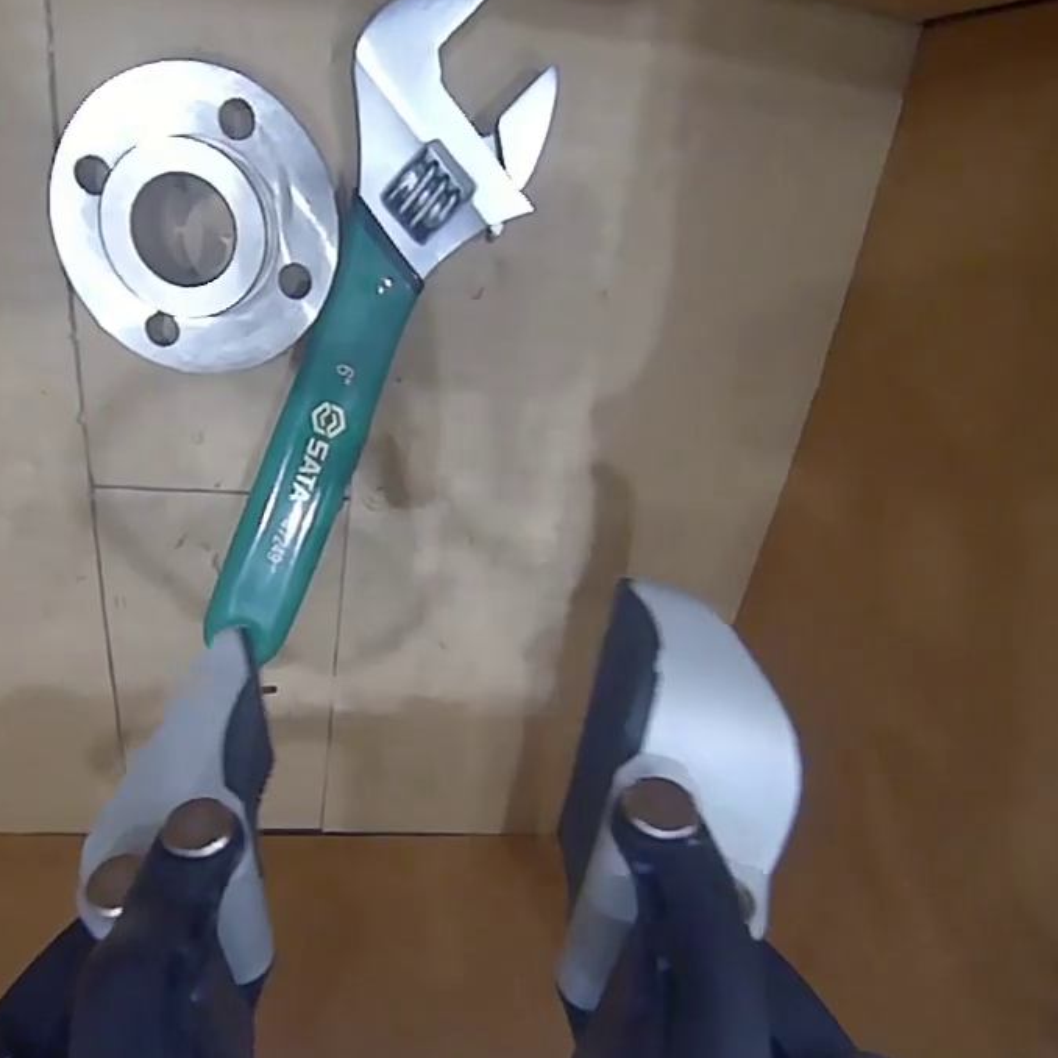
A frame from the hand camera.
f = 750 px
Rotating the image by a half turn, which half holds the round metal flange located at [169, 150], left or right?
1) right
2) left
1
Should a planner that only sees the left half of the picture be able to grasp the round metal flange?
1) no
2) yes
2
